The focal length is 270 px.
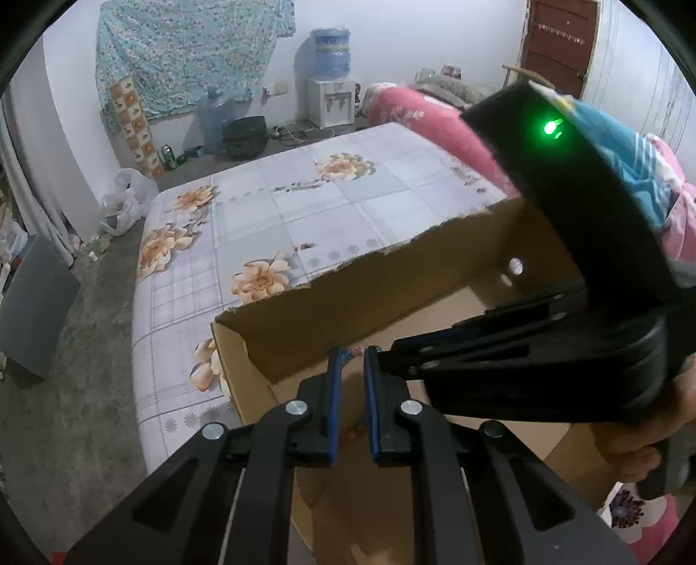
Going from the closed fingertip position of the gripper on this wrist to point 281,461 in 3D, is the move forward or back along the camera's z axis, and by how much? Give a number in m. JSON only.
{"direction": "back", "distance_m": 0.079}

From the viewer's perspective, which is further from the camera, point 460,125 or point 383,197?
point 460,125

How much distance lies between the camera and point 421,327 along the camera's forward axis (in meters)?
0.25

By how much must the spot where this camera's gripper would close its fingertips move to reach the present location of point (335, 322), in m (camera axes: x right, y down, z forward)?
(-0.009, -0.014, 0.063)

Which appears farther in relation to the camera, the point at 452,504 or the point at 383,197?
the point at 383,197

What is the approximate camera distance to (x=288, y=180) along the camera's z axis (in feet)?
1.32

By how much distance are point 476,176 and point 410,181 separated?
12.2 centimetres

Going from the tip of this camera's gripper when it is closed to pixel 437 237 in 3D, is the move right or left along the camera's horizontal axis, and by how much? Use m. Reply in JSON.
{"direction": "right", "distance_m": 0.064}

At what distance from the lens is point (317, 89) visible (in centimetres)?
133.7

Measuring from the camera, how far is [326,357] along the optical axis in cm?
22.9

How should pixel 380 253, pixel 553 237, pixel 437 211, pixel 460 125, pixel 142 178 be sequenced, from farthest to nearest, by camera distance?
pixel 142 178, pixel 460 125, pixel 437 211, pixel 553 237, pixel 380 253

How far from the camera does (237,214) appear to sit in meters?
0.35

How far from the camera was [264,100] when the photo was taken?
1.40m

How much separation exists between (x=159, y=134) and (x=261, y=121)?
2.414ft

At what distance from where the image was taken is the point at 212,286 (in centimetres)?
27.9

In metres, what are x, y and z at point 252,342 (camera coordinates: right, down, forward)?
(-0.061, 0.031, 0.159)

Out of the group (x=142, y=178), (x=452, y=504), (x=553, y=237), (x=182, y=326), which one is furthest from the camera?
(x=142, y=178)

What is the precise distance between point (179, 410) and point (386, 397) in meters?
0.22

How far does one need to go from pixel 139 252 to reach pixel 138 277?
62mm

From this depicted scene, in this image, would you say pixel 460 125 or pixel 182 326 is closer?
pixel 182 326

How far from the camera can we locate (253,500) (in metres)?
0.04

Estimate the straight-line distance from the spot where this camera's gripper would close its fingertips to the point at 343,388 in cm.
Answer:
9.5

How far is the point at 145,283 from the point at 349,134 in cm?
48.7

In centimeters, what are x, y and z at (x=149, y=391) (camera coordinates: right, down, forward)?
(-20.3, 10.1, 20.3)

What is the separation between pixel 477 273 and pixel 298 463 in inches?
10.84

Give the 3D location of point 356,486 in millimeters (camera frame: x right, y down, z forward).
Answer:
(7, 151, 169)

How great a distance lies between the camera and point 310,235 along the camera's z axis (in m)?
0.32
